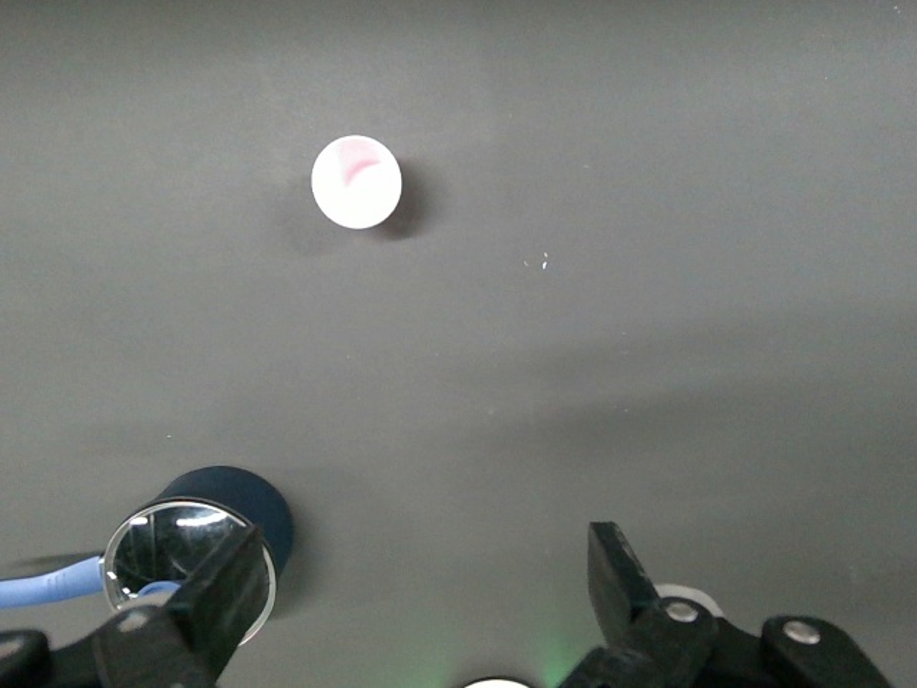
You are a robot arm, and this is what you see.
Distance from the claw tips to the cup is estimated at 42.1cm.
